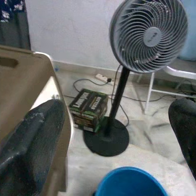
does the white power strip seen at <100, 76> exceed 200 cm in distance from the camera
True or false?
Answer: false
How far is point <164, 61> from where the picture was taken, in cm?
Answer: 56.6 cm
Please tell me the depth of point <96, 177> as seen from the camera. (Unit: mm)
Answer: 831 mm
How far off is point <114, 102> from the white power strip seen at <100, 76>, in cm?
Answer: 63.9 cm
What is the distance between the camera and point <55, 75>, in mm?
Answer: 289 mm
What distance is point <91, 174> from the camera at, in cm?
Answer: 83.6 cm
